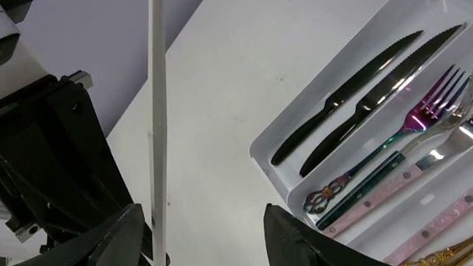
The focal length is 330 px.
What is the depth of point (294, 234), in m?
0.102
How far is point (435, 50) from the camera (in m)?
0.328
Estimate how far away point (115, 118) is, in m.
0.799
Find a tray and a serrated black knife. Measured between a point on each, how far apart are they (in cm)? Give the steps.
Tray: pixel (433, 2), depth ≈ 34.0 cm
Serrated black knife: pixel (386, 57), depth ≈ 36.1 cm
Offset in the image plane ≈ 6.2 cm
Depth offset = 36.1 − 34.0 = 2.1 cm
Straight-line distance = √(offset in the image plane² + depth offset²) = √(6.2² + 2.1²) = 6.5 cm
